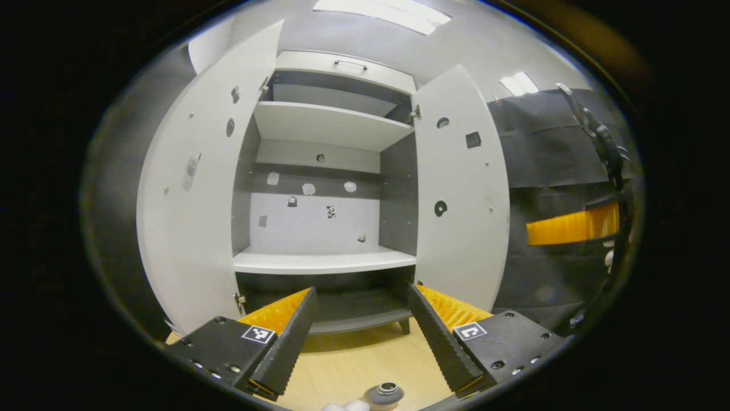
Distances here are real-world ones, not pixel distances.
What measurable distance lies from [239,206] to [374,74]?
1.980 feet

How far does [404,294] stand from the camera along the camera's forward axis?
507 mm

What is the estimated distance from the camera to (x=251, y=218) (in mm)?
542

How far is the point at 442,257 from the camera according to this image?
0.378 m

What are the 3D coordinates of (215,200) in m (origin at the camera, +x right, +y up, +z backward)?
(-0.234, 0.014, -0.217)

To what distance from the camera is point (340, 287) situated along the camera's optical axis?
62.1 centimetres

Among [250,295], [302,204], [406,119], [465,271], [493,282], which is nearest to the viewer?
[493,282]

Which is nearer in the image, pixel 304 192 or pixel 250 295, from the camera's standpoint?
pixel 250 295

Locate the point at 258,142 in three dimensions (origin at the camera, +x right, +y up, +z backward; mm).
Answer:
(-366, 258, -515)

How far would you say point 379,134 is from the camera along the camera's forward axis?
56.8 centimetres

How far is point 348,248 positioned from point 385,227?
0.168m

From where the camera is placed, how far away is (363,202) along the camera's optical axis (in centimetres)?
70.7

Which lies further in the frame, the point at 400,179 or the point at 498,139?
the point at 400,179

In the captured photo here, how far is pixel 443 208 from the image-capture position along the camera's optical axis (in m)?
0.391

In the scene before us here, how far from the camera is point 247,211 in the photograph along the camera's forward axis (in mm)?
496

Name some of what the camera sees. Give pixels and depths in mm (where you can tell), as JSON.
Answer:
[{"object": "bottle", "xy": [388, 394]}, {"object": "white cabinet", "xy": [319, 260], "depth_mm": 449}]

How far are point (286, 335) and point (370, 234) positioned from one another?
25.57 inches

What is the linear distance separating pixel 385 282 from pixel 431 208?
1.244ft
